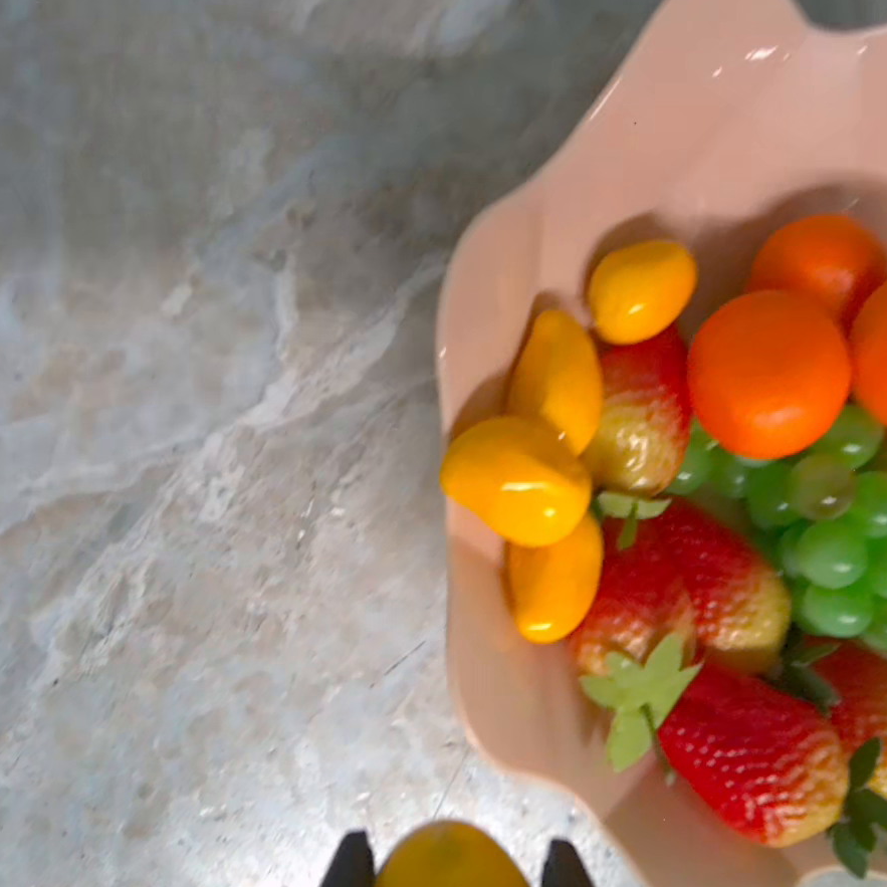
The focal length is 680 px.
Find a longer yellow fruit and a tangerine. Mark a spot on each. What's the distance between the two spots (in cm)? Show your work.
Longer yellow fruit: pixel (511, 473), depth ≈ 16.1 cm
Tangerine: pixel (766, 352), depth ≈ 18.6 cm
Difference across the image ≈ 7.9 cm
Depth difference = 18.6 - 16.1 = 2.5 cm
Distance = √(difference across the image² + depth difference²) = √(7.9² + 2.5²) = 8.3 cm
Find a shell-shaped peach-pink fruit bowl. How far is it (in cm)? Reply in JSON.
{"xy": [753, 122], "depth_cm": 19.7}
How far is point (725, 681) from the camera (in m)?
0.203
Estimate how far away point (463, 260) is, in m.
0.152
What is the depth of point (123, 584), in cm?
20.6
